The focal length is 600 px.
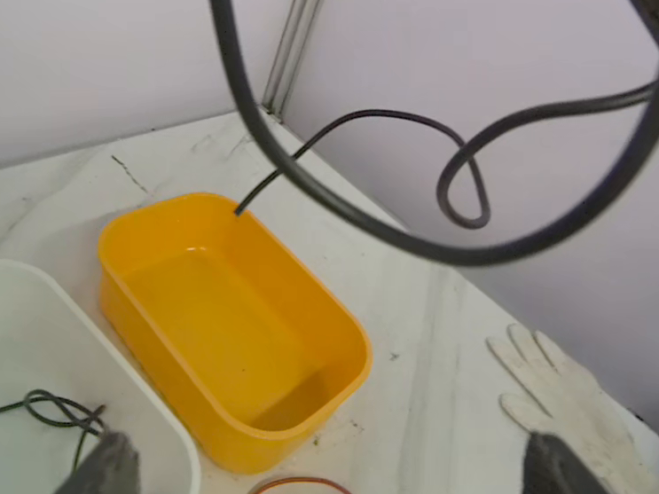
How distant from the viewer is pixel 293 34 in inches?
35.13

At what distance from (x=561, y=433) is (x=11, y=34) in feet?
2.180

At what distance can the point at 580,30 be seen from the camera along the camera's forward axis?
670 mm

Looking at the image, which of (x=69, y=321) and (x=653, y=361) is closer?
(x=69, y=321)

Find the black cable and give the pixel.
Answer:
(422,241)

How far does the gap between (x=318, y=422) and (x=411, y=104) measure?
48.7 centimetres

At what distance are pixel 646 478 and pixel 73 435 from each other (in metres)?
0.536

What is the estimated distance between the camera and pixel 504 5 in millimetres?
711

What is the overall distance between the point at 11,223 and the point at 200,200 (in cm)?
17.7

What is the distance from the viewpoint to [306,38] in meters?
0.900

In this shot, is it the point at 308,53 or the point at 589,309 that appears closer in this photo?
the point at 589,309

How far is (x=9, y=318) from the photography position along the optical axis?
1.607ft

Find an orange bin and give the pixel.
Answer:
(147, 219)

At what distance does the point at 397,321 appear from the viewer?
68.5cm

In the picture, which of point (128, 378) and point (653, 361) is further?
point (653, 361)

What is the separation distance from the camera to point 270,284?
61.4 cm

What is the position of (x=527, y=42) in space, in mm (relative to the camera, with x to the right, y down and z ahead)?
(246, -240, 711)

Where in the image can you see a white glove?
(573, 396)

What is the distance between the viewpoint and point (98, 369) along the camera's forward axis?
46.5cm

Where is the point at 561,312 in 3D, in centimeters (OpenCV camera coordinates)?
(30.5, 7.4, 81.0)
